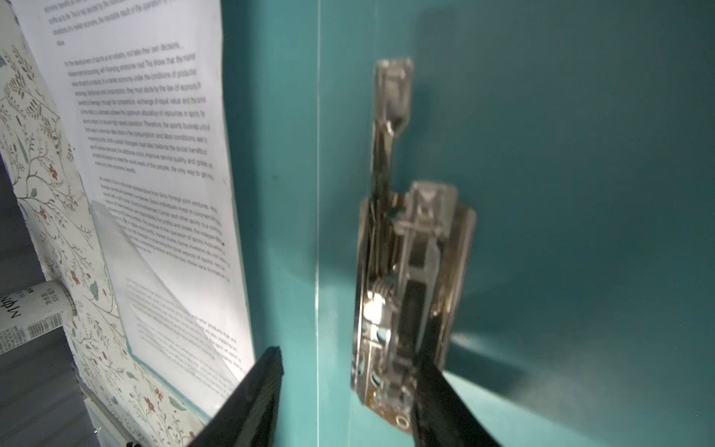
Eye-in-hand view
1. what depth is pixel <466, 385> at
0.092 m
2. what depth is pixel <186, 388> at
0.214 m
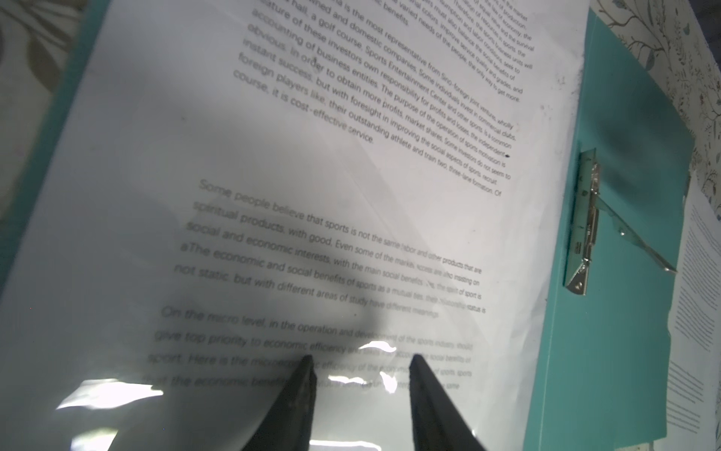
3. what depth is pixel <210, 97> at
0.082 m
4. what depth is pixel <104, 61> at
0.071 m
